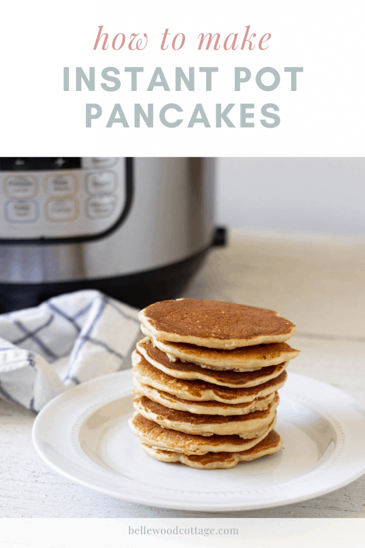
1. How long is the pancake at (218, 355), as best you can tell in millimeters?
approximately 98 mm
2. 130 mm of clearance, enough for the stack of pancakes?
yes
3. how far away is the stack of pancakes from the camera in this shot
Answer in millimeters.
approximately 543 mm
